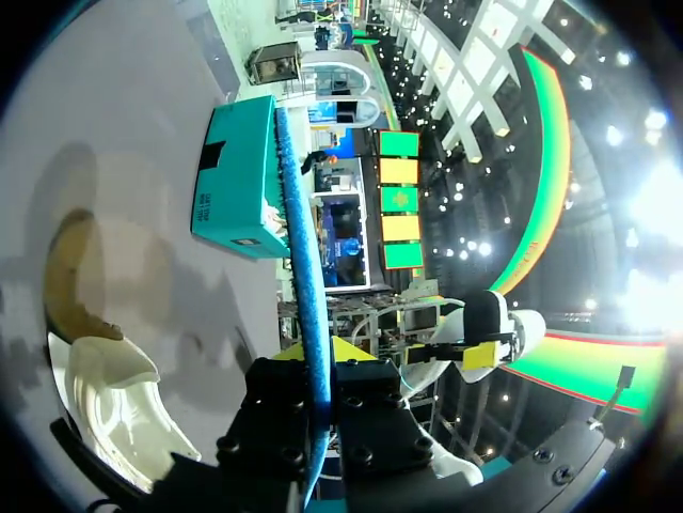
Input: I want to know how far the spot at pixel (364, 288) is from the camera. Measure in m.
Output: 7.16
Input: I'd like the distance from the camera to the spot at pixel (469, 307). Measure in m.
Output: 0.29
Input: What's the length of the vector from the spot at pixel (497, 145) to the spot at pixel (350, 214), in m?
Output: 5.14
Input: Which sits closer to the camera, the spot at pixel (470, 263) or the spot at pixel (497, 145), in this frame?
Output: spot at pixel (497, 145)
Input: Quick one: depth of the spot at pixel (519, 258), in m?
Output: 3.57
